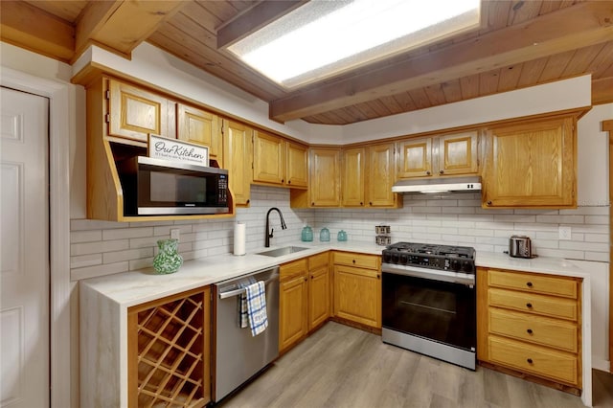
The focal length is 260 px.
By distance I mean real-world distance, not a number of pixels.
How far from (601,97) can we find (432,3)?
2.16 metres

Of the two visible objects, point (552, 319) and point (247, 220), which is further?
point (247, 220)

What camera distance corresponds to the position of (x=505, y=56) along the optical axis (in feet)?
5.46

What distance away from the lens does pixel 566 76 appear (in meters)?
2.16

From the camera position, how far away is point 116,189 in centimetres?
147

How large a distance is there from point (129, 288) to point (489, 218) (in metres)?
3.17

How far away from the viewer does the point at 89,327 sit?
5.07ft

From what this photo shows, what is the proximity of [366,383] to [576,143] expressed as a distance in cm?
261

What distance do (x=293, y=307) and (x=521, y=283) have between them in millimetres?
1924

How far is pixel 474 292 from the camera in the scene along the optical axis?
227 cm

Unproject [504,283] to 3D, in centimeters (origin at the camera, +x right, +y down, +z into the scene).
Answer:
(164, 66, 218)

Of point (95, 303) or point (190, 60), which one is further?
point (190, 60)

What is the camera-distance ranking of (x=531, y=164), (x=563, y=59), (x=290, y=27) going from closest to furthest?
(x=290, y=27) < (x=563, y=59) < (x=531, y=164)

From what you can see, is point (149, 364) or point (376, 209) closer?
point (149, 364)

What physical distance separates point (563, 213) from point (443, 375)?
1.82m

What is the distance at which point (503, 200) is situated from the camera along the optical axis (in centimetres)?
244

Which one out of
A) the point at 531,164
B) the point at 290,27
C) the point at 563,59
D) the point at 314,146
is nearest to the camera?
the point at 290,27

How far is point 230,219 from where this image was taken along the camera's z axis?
2.67m

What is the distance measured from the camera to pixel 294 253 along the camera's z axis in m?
2.64

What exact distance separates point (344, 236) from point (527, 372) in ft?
6.93

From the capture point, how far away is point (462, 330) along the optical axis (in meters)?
2.29

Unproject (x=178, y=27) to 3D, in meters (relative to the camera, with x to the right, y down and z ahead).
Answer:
(-0.78, -1.07, 1.60)

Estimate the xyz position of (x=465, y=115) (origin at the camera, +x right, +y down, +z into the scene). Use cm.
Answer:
(158, -88, 263)
